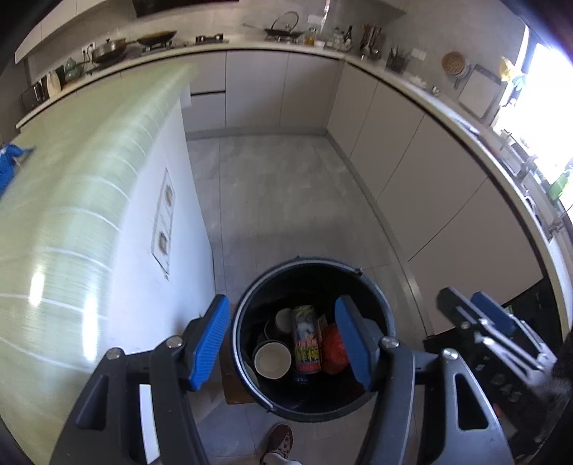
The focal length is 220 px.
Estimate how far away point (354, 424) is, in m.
0.667
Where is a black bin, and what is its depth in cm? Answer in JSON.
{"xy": [380, 297], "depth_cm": 30.9}
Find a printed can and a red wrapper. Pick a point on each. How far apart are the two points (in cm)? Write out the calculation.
Printed can: pixel (306, 340), depth ≈ 36.6 cm
Red wrapper: pixel (333, 349), depth ≈ 35.2 cm
Difference across the image ≈ 5.0 cm
Depth difference = 36.6 - 35.2 = 1.4 cm
Straight-line distance = sqrt(difference across the image^2 + depth difference^2) = sqrt(5.0^2 + 1.4^2) = 5.2 cm
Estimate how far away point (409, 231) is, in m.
0.991
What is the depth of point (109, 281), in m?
0.105
